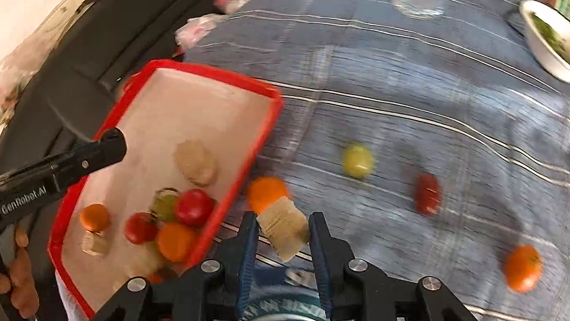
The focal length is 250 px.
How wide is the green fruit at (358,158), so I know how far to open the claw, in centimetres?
2.4
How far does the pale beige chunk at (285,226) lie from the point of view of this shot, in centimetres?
11.1
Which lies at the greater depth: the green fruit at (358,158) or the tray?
tray
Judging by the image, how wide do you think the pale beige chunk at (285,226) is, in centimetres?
2.0
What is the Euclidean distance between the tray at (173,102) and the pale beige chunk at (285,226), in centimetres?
23.4
